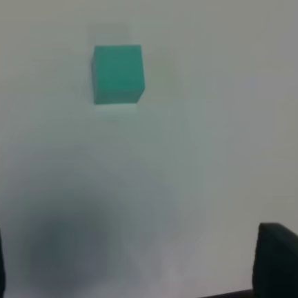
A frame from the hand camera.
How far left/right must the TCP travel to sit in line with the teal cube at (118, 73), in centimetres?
left: 0.5 cm

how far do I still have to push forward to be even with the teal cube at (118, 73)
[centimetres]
roughly 22.7 cm

